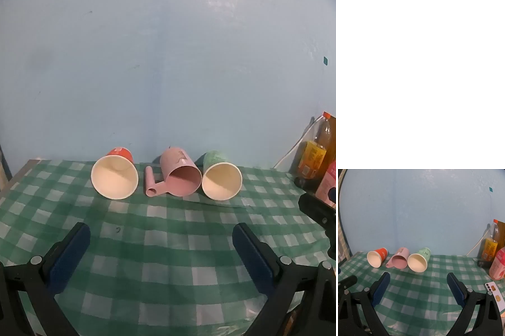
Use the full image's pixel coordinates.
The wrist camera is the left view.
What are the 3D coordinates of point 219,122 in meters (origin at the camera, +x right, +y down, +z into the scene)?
(0.133, -0.119, 0.419)

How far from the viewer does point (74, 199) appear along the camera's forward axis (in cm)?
28.9

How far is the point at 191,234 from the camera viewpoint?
0.268 metres

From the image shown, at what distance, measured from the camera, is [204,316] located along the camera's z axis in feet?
0.483

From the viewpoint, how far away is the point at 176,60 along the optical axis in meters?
0.331

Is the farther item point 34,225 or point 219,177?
point 219,177

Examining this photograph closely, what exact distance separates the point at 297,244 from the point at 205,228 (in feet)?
0.693

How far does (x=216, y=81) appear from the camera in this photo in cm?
36.4

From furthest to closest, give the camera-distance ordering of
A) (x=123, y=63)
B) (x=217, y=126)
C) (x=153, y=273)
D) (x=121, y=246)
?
1. (x=217, y=126)
2. (x=123, y=63)
3. (x=121, y=246)
4. (x=153, y=273)

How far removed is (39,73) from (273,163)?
2.431ft

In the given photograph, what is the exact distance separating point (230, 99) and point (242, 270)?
1.235 ft

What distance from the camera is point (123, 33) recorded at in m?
0.281

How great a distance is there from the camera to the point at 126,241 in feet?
0.773

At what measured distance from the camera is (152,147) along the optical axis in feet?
1.423

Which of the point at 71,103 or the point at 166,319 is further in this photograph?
the point at 71,103

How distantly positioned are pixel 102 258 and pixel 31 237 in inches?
5.15

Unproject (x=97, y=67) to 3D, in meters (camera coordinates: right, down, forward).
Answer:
(-0.156, -0.228, 0.314)
